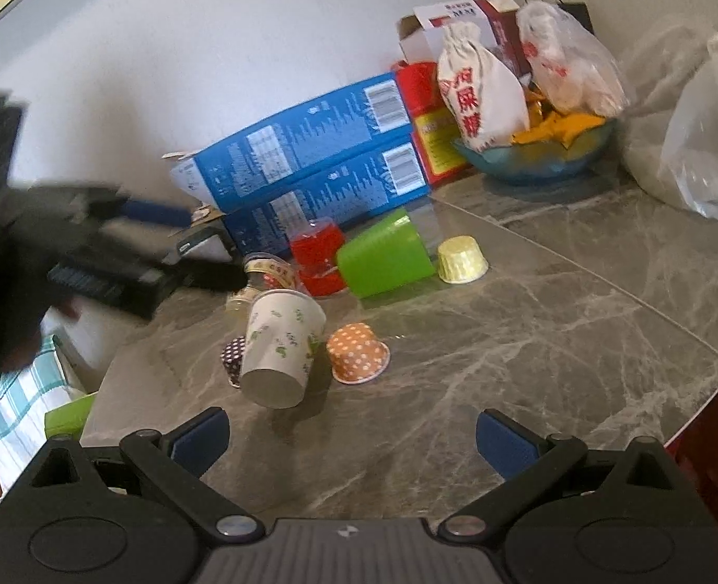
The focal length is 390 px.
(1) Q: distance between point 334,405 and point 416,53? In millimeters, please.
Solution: 733mm.
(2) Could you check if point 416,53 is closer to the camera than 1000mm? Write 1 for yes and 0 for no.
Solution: 1
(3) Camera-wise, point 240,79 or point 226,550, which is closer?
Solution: Point 226,550.
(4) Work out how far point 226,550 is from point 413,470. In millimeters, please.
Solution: 189mm.
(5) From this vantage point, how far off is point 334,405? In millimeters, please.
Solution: 288mm.
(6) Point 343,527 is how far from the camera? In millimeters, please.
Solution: 55mm.
